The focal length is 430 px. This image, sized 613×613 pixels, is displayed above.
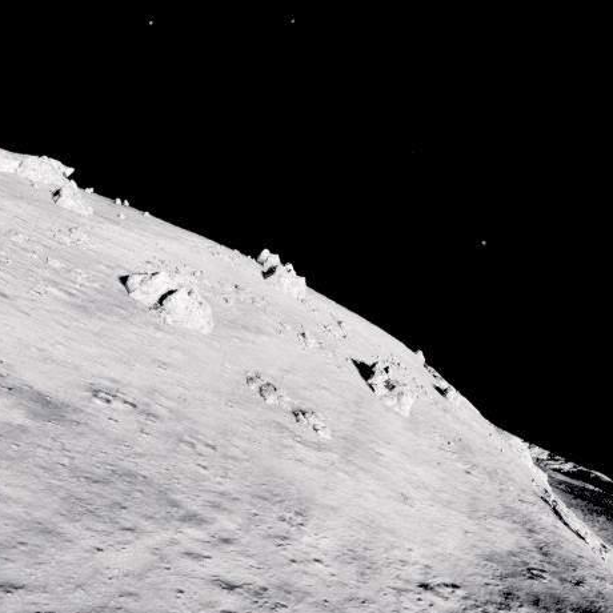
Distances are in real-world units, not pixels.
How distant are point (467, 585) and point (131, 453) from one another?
55.7ft

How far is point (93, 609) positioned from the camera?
9939mm

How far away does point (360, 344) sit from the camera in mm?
60147

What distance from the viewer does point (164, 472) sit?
1632 centimetres

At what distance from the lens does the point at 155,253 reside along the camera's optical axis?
44230 mm

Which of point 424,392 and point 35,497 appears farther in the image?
point 424,392

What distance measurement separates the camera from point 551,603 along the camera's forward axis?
22.8 meters

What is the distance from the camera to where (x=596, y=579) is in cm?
2883

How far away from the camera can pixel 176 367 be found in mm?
25428

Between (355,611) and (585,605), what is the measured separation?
17.4 m

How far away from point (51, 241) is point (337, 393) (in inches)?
1044

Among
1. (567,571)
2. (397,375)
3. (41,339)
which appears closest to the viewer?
(41,339)

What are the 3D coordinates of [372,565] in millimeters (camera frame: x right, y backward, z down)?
(2783, -18361, 10918)

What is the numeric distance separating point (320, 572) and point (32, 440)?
11.0 metres

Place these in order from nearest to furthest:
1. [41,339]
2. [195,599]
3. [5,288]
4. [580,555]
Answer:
[195,599]
[41,339]
[5,288]
[580,555]

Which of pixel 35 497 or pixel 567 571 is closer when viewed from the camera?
pixel 35 497

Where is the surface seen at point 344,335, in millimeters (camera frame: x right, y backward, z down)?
(5216, -58622, 3933)

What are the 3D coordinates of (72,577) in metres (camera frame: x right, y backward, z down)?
(-5.60, -10.43, 6.50)

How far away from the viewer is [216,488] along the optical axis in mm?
17232

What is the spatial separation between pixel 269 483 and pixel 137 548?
322 inches

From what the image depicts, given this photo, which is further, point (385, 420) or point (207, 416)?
point (385, 420)

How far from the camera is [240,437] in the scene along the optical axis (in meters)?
22.1

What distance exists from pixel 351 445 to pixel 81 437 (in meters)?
18.8
